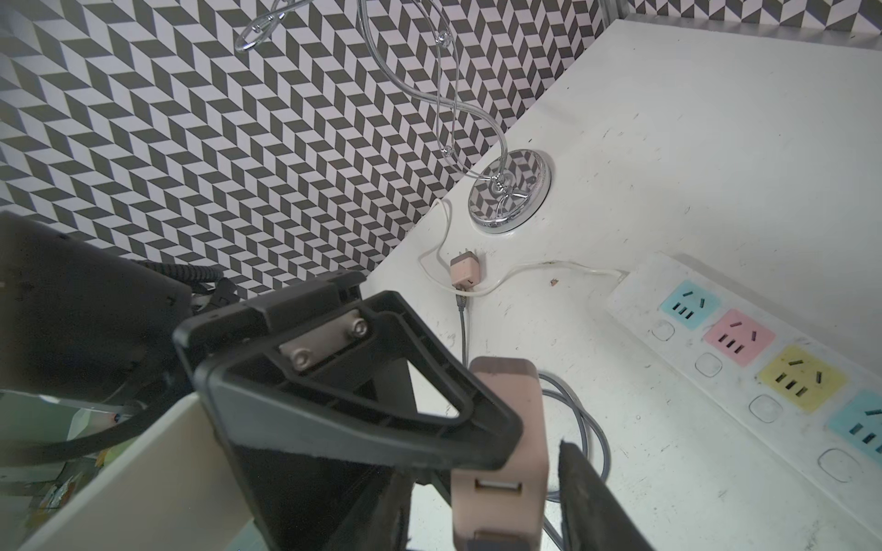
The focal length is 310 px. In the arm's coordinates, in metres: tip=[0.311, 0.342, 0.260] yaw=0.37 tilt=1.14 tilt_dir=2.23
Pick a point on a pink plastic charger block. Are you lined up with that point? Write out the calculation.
Pink plastic charger block: at (528, 448)
Going straight down, the gripper lands at: (475, 463)
Offset right in the picture ~ 0.021 m
Offset up in the picture ~ 0.002 m
Picture right, in the arm's axes = (cos(yaw), sin(yaw)) = (cos(0.37), sin(0.37)) = (0.932, 0.362)
Picture up, in the arm's axes = (-sin(yaw), cos(yaw)) = (-0.362, 0.932)
Move = offset right * picture right + offset up * picture up = 0.021 * (0.932, 0.362) + 0.002 * (-0.362, 0.932) = (0.019, 0.009) m
Goal = tip + move = (0.311, 0.342) + (0.019, 0.009) = (0.330, 0.351) m
Distance to move = sqrt(0.019**2 + 0.009**2) = 0.021 m
Lined up (within 0.02 m)? 0.021 >= 0.02, so no
